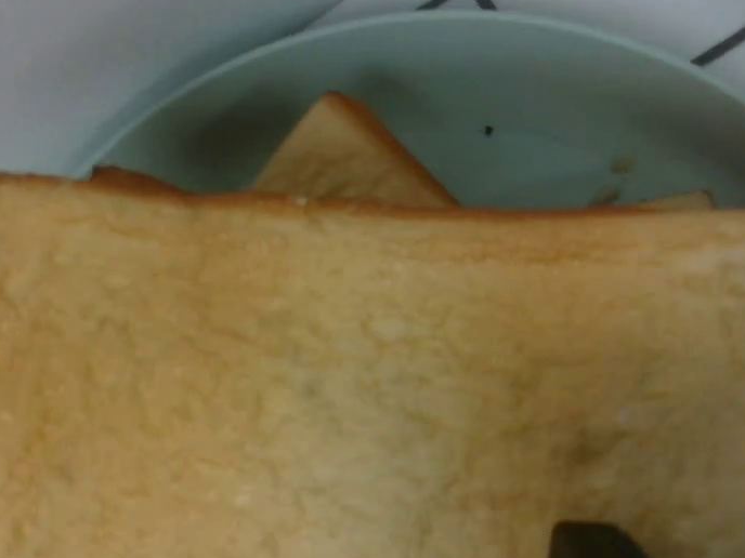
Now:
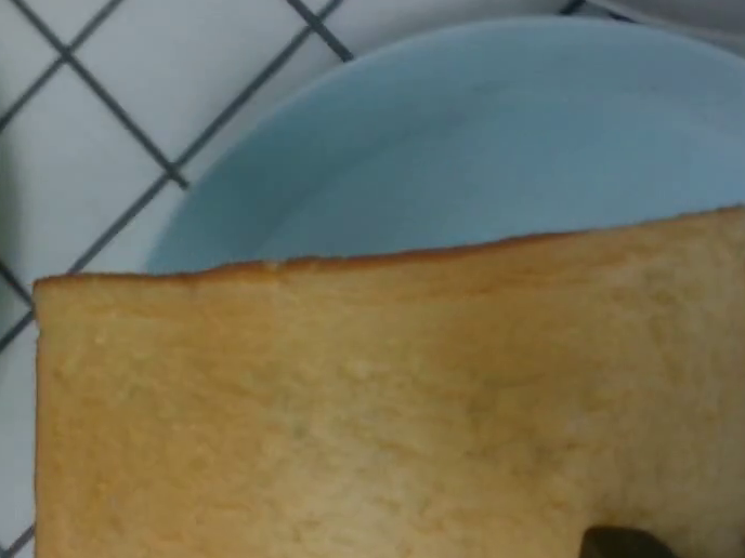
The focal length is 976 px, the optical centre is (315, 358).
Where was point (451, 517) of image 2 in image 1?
moved
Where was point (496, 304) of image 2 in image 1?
moved
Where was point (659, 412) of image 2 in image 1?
moved
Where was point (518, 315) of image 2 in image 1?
moved
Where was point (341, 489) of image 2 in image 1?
moved
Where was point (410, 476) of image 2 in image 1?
moved
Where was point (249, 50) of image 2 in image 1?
out of view
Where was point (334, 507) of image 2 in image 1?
moved
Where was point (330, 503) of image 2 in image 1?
moved
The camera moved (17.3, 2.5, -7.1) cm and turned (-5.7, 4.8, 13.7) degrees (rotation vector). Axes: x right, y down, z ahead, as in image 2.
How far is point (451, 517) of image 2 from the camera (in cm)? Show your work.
Same point in image 1: it moved, so can't triangulate
Depth by eye ~ 10.8 cm
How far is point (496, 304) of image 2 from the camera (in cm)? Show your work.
Same point in image 1: it moved, so can't triangulate
Depth by eye ~ 10.6 cm
